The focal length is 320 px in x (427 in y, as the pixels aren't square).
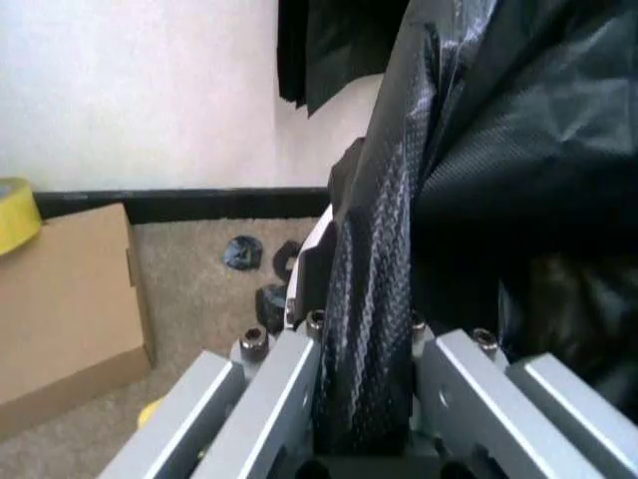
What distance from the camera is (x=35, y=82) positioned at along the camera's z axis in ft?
1.248

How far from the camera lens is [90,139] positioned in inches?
17.07

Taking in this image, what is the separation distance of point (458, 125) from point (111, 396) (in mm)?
449

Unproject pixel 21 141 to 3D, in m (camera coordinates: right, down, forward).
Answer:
(-0.390, -0.099, 0.417)

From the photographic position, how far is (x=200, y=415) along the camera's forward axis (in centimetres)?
6.9

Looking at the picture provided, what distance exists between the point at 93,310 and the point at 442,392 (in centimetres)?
43.3

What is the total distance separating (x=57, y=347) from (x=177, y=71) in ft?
0.919

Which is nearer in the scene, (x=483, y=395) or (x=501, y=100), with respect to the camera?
(x=483, y=395)

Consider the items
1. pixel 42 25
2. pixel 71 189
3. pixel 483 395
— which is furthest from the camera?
pixel 71 189

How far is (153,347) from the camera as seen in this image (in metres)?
0.425

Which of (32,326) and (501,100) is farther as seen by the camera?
(32,326)

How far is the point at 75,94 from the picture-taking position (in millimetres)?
396

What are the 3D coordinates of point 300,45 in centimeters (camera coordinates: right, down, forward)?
(-1.9, -16.1, 35.2)

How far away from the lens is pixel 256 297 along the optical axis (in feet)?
1.634

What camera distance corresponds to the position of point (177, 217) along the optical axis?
538mm

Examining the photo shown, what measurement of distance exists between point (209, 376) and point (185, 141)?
0.445m

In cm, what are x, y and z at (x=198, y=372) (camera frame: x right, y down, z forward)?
(-2.9, 2.4, 7.8)

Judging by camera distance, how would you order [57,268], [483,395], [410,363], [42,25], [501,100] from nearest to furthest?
[483,395]
[410,363]
[501,100]
[42,25]
[57,268]

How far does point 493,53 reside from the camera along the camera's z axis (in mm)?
106

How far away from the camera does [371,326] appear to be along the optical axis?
87 millimetres

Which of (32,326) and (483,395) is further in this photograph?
(32,326)

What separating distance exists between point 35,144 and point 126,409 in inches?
11.43

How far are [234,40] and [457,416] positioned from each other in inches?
16.23
